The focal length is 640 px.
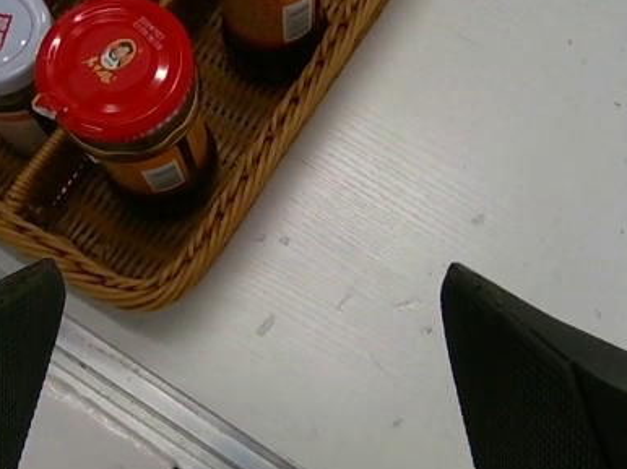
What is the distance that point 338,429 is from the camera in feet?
1.200

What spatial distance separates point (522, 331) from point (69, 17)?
230 mm

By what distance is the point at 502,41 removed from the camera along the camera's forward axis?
42.4 centimetres

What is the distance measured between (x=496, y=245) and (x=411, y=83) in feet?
0.383

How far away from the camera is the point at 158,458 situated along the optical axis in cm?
35.4

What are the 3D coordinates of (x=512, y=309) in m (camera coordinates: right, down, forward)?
(0.035, 0.013, 0.114)

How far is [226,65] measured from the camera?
0.406 meters

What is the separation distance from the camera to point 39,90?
0.247 metres

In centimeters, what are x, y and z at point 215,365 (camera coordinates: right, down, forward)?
(-5.7, 7.6, 36.9)

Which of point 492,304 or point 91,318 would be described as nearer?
point 492,304

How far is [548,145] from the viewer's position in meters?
0.410

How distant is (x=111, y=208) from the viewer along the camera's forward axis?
0.377 m

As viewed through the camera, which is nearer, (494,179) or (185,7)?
(185,7)

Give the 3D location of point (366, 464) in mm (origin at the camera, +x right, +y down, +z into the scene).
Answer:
(29, 128, 363)

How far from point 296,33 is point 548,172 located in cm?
18.2

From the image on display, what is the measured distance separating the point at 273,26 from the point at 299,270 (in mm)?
142

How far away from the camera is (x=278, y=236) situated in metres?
0.388

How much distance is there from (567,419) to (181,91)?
0.673 feet

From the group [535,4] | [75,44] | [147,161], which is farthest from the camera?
[535,4]

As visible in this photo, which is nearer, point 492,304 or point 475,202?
point 492,304

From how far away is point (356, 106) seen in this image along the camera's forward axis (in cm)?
40.9

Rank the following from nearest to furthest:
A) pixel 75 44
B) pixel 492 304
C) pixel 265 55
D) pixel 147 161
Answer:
pixel 492 304, pixel 75 44, pixel 147 161, pixel 265 55

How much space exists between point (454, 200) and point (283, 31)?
0.484ft
